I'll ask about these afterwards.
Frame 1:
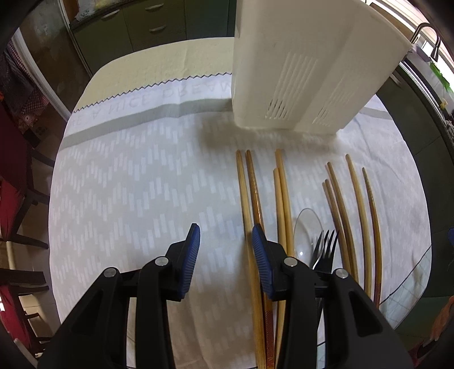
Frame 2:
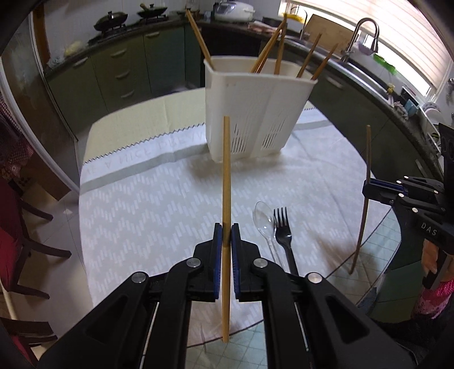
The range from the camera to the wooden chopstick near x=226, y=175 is 14.3 centimeters.
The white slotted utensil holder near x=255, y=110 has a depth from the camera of 20.4 centimeters.
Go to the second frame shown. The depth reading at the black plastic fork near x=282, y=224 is 24.2 centimeters.
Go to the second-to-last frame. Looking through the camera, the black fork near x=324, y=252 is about 13.3 centimeters away.
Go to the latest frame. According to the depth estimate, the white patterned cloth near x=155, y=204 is 24.2 centimeters from the camera.
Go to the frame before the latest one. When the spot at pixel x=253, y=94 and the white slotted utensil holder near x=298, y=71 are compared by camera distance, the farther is the spot at pixel x=253, y=94.
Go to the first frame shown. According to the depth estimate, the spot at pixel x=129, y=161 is 15.5 centimeters from the camera.
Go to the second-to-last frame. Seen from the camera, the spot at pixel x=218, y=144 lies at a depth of 16.7 centimeters.
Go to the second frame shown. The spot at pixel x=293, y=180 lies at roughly 28.6 centimeters from the camera.
